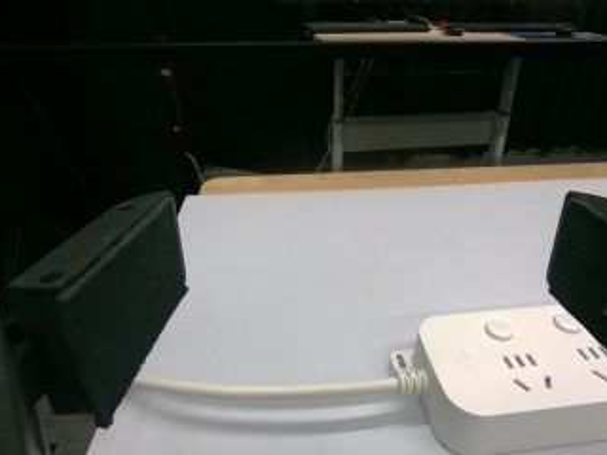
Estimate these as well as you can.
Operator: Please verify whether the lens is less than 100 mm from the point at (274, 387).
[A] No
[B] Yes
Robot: [A]
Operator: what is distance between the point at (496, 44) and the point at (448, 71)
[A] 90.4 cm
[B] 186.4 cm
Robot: [A]
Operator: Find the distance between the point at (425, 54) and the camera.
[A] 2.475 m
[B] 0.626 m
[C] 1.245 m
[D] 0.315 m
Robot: [C]
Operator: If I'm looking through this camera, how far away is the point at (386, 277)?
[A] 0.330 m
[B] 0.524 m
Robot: [A]
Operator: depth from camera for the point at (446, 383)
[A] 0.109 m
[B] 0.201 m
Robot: [B]
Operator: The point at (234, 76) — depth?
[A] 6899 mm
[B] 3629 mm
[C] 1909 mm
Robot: [C]
